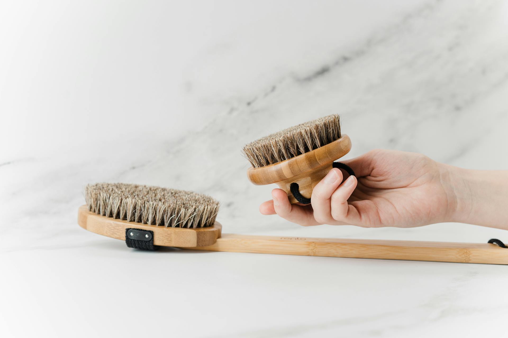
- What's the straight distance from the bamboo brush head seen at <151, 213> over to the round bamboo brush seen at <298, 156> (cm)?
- 14.3 centimetres
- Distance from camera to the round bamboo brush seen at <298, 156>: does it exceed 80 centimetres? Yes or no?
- no
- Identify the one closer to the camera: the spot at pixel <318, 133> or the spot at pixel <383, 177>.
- the spot at pixel <318, 133>
